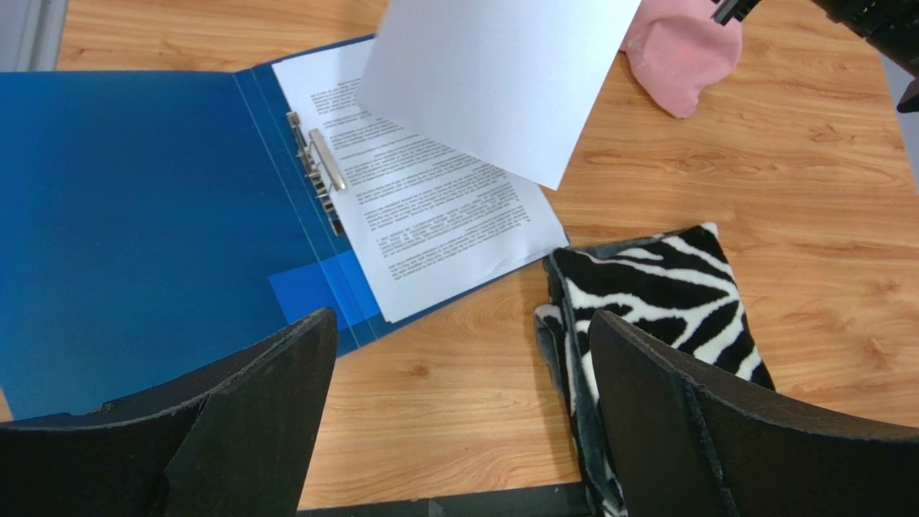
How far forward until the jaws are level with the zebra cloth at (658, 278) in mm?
approx. 223 mm

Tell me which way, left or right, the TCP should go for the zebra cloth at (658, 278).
right

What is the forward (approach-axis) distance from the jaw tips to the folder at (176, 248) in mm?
approx. 203 mm

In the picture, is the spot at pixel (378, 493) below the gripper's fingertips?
yes

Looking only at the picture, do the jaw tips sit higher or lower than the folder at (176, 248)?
lower

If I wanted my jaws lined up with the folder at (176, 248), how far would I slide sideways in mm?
left: 270 mm

